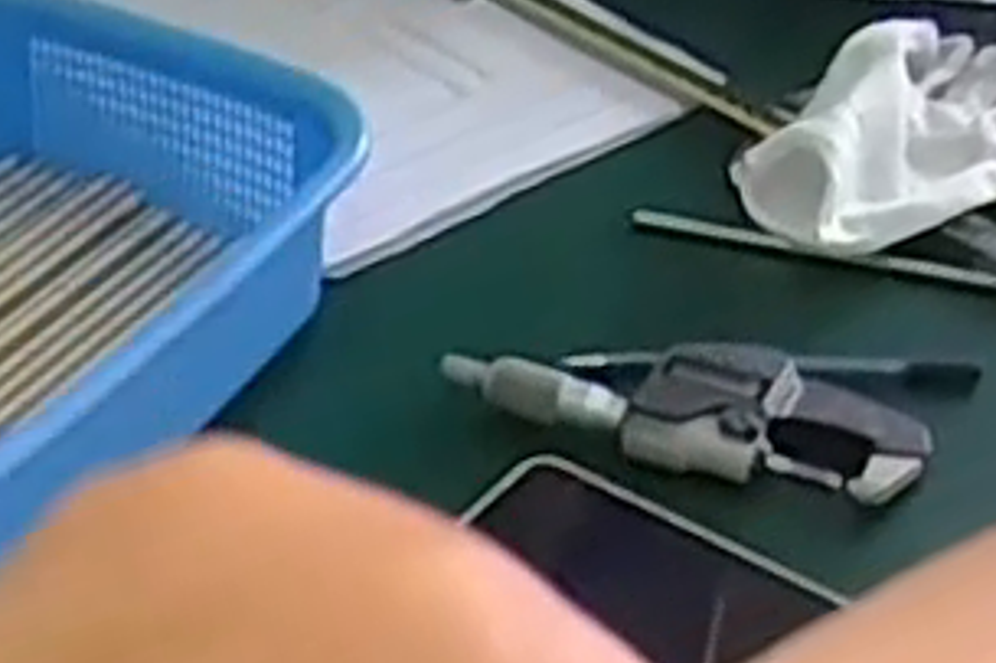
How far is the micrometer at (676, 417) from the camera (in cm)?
61.8
